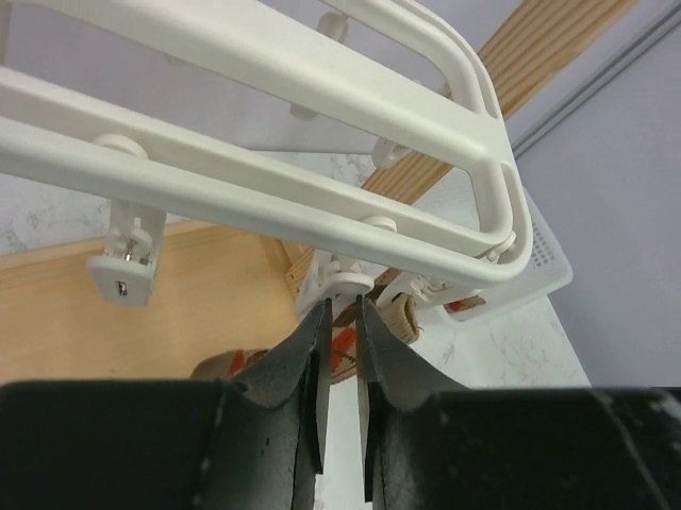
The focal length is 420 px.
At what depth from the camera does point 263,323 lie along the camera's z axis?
0.570 meters

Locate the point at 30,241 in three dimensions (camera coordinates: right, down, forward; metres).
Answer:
(-0.381, -0.018, 0.495)

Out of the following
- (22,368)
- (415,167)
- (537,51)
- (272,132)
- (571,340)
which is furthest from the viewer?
(571,340)

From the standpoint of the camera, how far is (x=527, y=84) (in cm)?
26.0

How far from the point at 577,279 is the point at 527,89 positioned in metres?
0.730

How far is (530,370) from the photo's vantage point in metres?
0.750

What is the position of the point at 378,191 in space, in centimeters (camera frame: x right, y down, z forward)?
(3.0, -6.2, 40.0)

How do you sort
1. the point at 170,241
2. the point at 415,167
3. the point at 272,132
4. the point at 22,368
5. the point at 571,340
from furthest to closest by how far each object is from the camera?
1. the point at 571,340
2. the point at 272,132
3. the point at 170,241
4. the point at 22,368
5. the point at 415,167

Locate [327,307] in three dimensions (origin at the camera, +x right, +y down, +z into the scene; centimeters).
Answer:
(-0.6, 1.7, 13.6)

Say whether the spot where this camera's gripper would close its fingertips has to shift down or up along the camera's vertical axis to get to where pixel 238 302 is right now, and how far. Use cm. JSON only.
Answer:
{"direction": "down", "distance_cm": 4.4}

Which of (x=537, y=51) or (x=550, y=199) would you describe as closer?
(x=537, y=51)

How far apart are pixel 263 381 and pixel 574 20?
0.259 meters

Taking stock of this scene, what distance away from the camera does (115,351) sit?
47.8 cm

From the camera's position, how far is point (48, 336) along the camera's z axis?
0.456m

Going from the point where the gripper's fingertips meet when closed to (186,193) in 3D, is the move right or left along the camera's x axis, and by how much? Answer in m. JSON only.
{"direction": "left", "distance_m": 0.035}

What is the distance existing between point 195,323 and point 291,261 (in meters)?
0.161

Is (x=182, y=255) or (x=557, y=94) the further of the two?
(x=557, y=94)

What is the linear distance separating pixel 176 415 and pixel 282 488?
0.039 meters

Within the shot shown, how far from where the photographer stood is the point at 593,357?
0.855m

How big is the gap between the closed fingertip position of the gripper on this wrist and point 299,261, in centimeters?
42.0

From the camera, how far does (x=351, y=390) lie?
23.08 inches

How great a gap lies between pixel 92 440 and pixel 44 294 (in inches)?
21.61

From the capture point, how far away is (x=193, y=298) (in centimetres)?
54.4

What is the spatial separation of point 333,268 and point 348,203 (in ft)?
0.112

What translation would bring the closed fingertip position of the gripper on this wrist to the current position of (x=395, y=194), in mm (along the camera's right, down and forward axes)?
(46, -75, 233)

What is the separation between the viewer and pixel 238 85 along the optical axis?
0.579 meters

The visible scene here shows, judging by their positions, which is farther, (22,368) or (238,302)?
(238,302)
